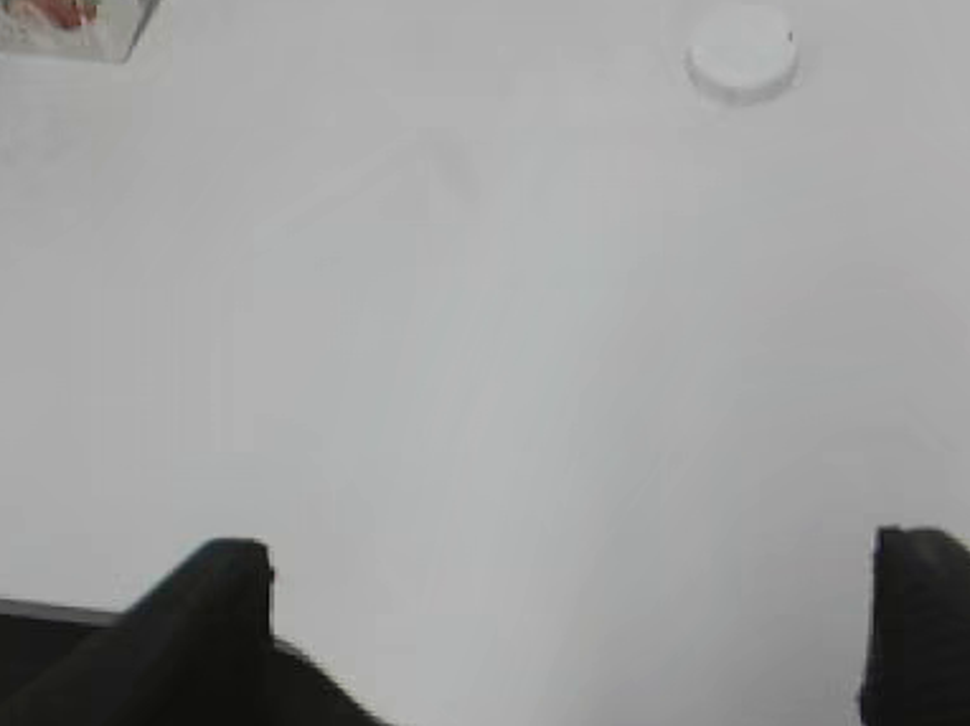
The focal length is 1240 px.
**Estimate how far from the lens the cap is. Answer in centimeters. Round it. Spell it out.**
Forty-five centimetres

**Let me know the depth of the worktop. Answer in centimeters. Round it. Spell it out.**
Forty centimetres

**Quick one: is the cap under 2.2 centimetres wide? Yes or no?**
No

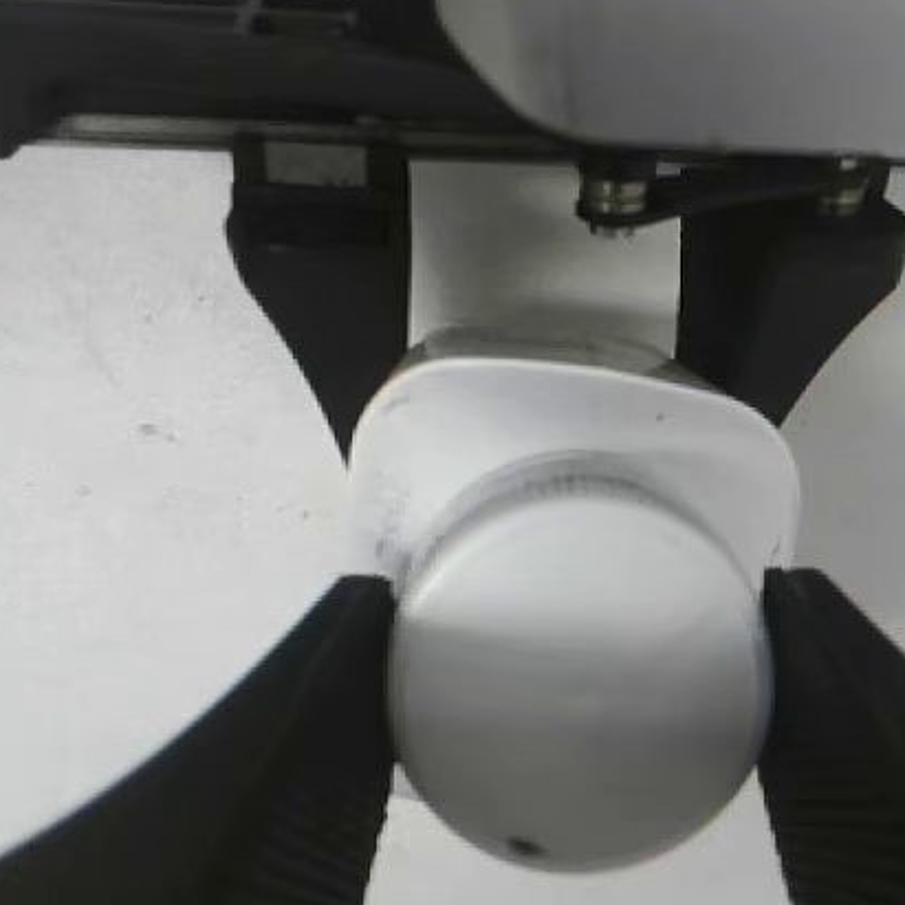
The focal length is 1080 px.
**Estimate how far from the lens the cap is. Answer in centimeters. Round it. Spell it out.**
Ten centimetres

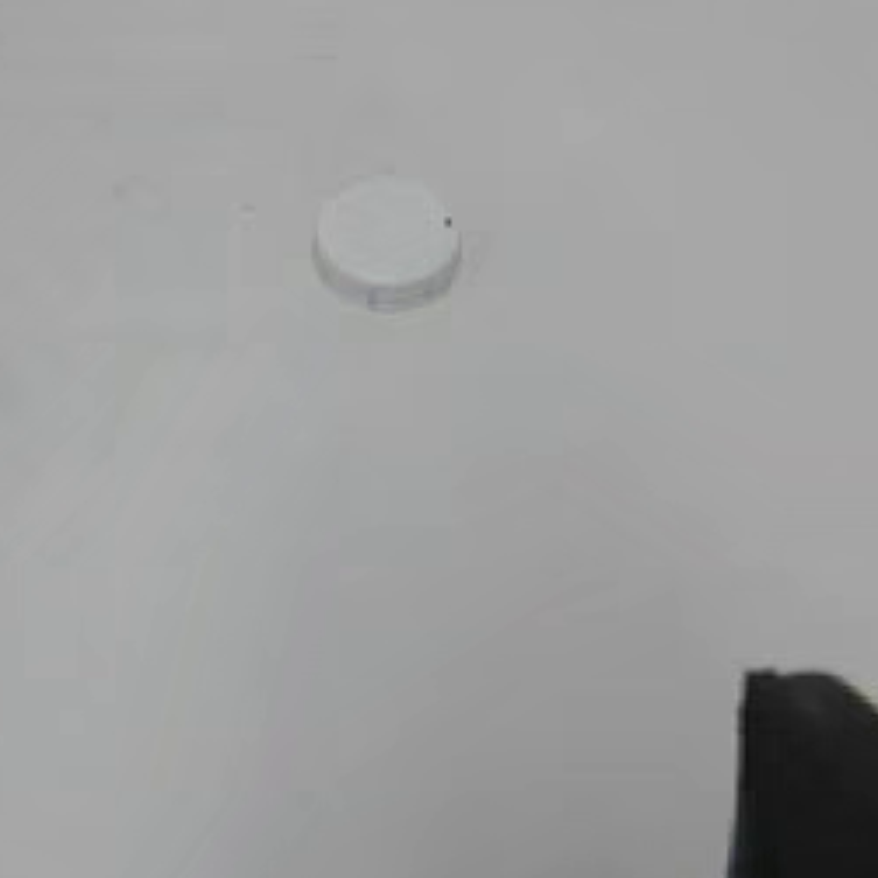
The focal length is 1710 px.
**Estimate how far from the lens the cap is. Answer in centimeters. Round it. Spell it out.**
Forty-six centimetres

